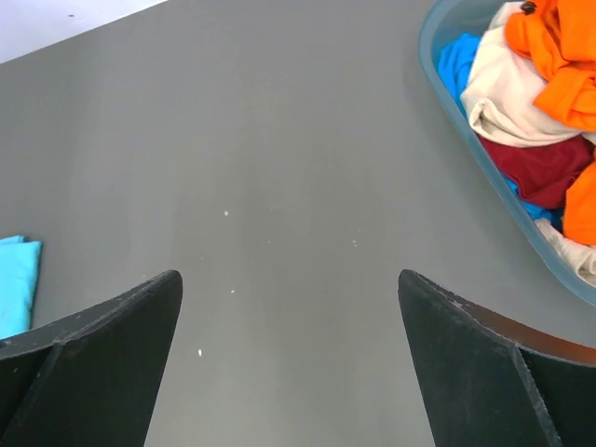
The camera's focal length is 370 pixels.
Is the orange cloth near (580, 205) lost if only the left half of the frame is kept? yes
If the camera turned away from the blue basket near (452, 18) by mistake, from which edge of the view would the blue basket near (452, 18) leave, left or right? right
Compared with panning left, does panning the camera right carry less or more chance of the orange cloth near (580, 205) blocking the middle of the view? more
